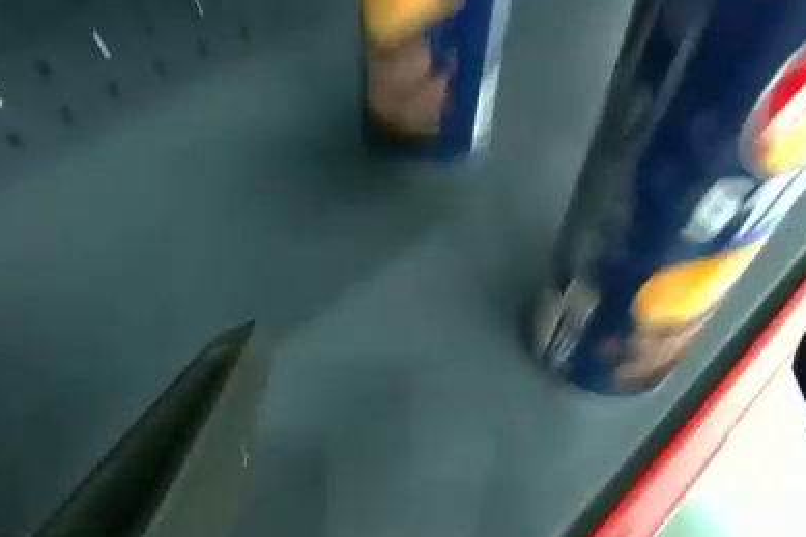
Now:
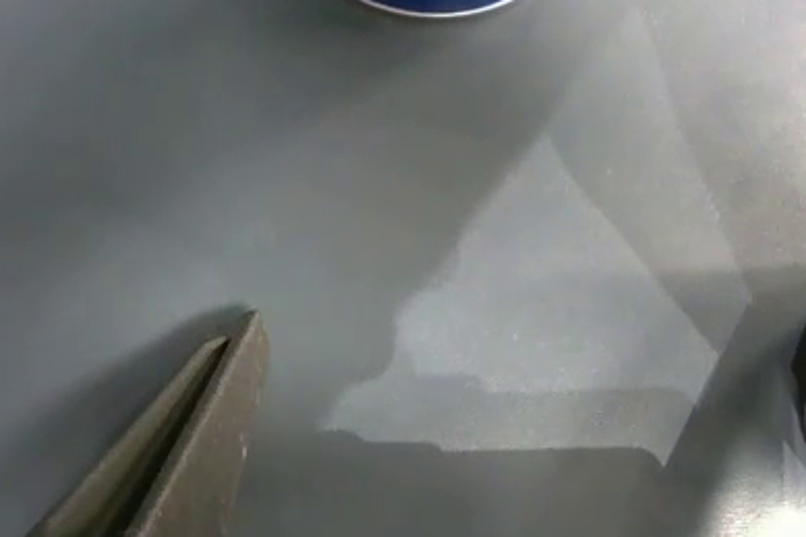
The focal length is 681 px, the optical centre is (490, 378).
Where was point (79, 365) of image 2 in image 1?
[264, 270]
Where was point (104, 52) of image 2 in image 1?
[299, 173]
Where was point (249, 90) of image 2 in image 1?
[351, 192]
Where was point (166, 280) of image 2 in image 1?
[304, 248]
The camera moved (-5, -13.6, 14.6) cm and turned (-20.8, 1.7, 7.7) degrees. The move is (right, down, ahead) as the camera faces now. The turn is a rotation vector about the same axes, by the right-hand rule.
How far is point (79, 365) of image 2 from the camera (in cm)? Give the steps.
Match in image 1: (264, 270)
Lens distortion: small
Without the rotation = (264, 270) rotated by (20.8, -1.7, -7.7) degrees = (178, 26)
Disparity in y = 26 - 365 = -339 px
Pixels from centre = 26 - 378 = -352 px
Depth = (focal length * move down - pixels from centre * move ahead) / disparity = (681 * (-13.6) - (-352) * 14.6) / (-339) = (-9261.6 - (-5139.2)) / (-339) = -4122.4 / (-339) = 12.2 cm
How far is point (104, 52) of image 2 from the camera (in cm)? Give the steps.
Match in image 1: (299, 173)
Lens distortion: small
Without the rotation = (299, 173) rotated by (20.8, -1.7, -7.7) degrees = (186, -111)
Disparity in y = -111 - 52 = -163 px
Pixels from centre = -111 - 378 = -489 px
Depth = (focal length * move down - pixels from centre * move ahead) / disparity = (681 * (-13.6) - (-489) * 14.6) / (-163) = (-9261.6 - (-7139.4)) / (-163) = -2122.2 / (-163) = 13.0 cm
